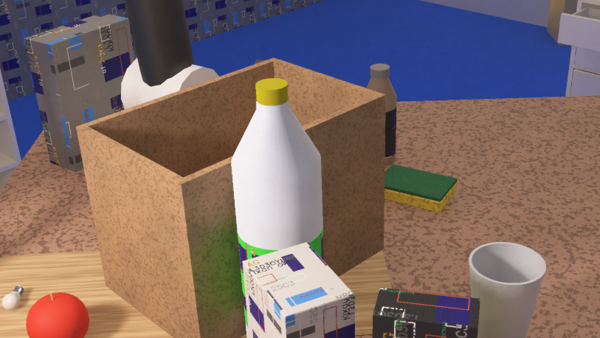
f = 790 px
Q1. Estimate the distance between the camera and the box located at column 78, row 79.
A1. 1.232 m.

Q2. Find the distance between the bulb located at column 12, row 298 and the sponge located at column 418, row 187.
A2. 0.564 m.

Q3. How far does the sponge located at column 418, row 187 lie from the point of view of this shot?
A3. 1.136 m.

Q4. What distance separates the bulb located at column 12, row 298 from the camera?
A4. 0.946 m.

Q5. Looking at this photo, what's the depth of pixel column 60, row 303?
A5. 0.862 m.

